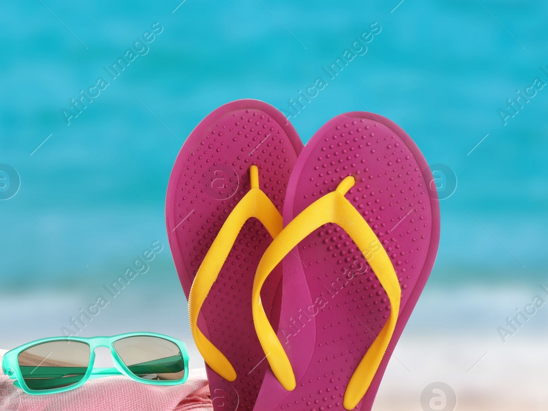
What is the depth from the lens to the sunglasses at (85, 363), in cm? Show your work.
Edges: (3, 369), (188, 355)
Physical size across the view ≈ 12.1 cm
Size in pixels = √((188 - 3)² + (369 - 355)²) = 186 px
Focal length ≈ 2440 px
Distance from the camera = focal length · physical size / size in pixels = 2440 · 12.1 / 186 = 158.7 cm
